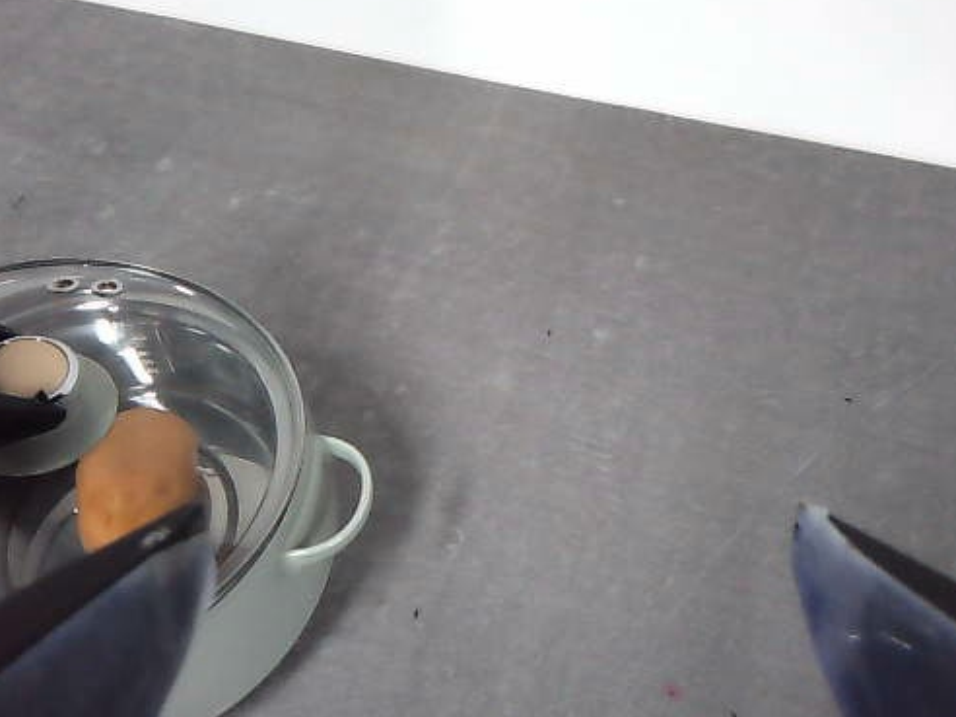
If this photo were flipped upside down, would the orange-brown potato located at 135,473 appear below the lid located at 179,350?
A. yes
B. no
B

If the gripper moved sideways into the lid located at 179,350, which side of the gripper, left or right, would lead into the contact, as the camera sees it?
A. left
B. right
A

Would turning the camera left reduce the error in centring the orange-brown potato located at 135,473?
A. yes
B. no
A

